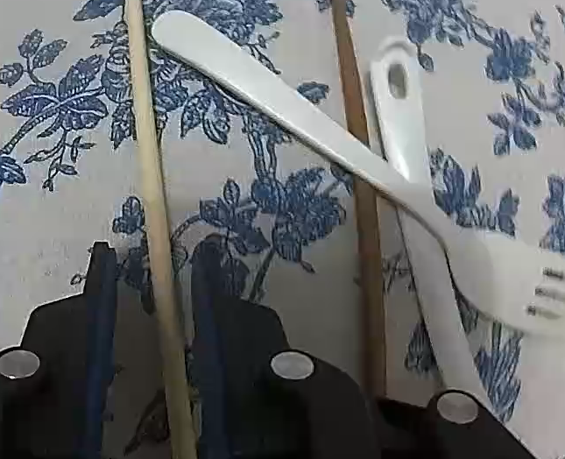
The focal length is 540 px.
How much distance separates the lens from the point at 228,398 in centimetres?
8.0

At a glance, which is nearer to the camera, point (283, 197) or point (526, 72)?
point (283, 197)

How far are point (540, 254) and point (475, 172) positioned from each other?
0.032 metres

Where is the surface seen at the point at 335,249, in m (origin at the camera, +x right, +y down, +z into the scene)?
(0.014, 0.005, 0.140)

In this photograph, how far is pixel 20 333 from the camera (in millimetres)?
121

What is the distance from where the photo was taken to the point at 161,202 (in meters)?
0.136

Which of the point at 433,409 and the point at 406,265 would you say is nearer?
the point at 433,409

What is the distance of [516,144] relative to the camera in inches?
6.24

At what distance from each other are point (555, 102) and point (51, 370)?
0.170 m

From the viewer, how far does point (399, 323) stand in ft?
0.451

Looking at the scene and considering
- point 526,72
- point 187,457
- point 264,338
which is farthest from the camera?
point 526,72

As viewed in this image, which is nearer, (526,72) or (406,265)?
(406,265)

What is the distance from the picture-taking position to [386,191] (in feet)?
0.474

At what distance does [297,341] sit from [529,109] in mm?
106

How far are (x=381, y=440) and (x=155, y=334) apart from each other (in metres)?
0.067

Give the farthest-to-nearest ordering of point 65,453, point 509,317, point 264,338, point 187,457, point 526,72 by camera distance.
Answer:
1. point 526,72
2. point 509,317
3. point 187,457
4. point 264,338
5. point 65,453

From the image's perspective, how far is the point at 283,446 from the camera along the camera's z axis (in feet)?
0.243

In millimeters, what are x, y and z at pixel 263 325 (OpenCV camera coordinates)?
(-3, 17, 97)

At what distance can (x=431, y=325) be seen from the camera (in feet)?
0.448

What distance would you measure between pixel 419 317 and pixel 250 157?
2.46 inches

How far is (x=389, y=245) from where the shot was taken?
0.470 feet

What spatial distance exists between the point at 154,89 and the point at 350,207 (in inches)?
2.51

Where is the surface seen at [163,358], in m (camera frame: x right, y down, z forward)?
(-0.027, 0.032, 0.125)
